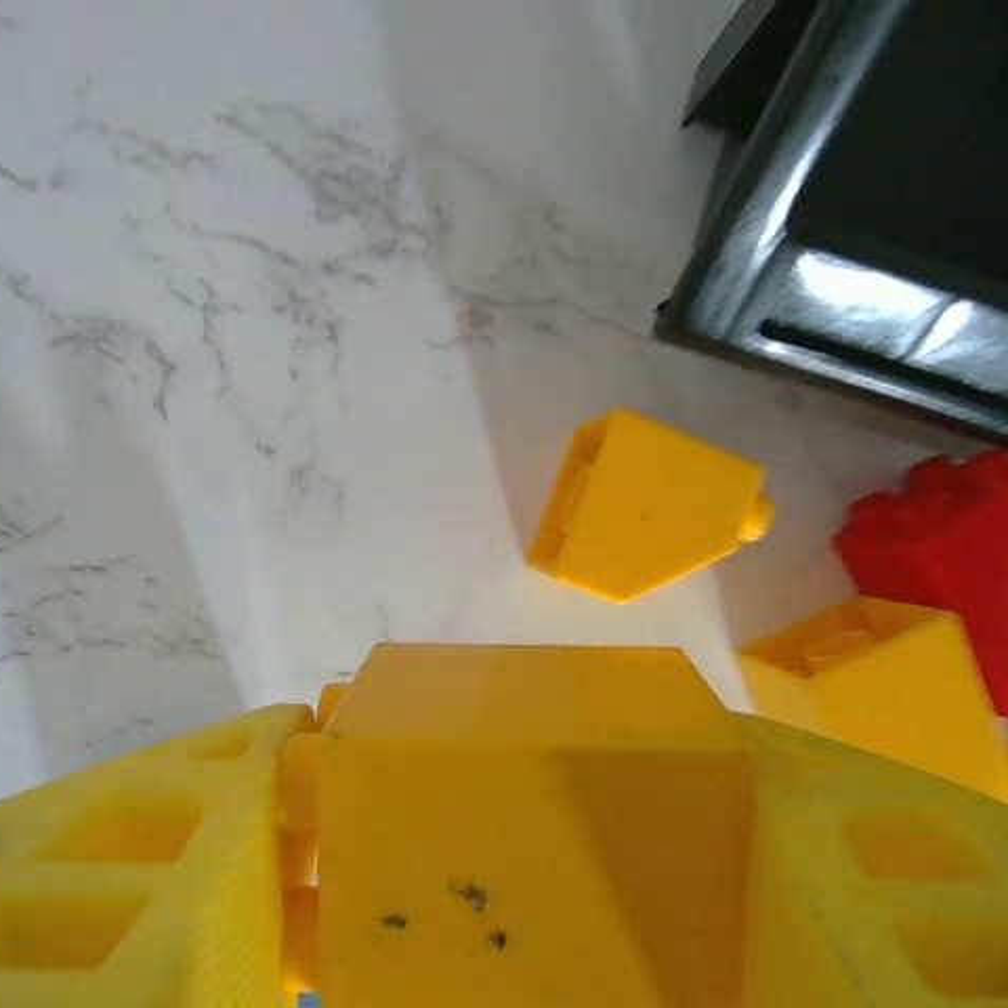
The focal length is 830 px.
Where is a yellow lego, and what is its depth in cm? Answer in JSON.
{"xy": [647, 505], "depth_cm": 14.0}
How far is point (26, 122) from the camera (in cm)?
15.7
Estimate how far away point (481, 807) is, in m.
0.072
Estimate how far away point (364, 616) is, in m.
0.164
